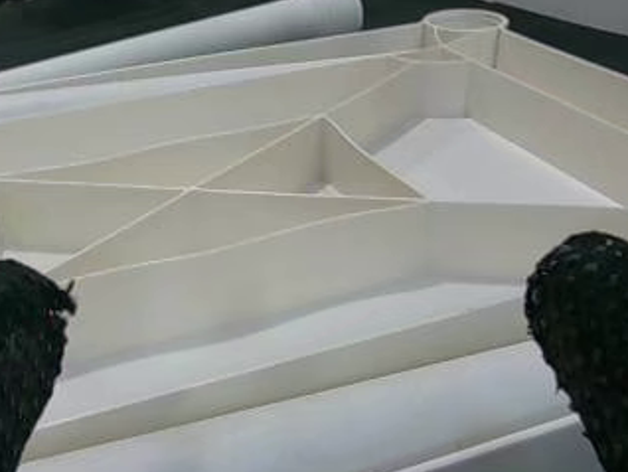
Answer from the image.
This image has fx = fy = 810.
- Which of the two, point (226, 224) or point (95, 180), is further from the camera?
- Point (95, 180)
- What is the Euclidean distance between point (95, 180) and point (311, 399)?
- 7.4in
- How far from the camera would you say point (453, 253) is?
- 10.7in
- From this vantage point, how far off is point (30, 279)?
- 3.6in
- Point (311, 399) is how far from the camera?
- 6.9in
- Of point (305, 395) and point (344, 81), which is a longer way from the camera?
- Point (344, 81)
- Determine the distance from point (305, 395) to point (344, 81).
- 9.9in
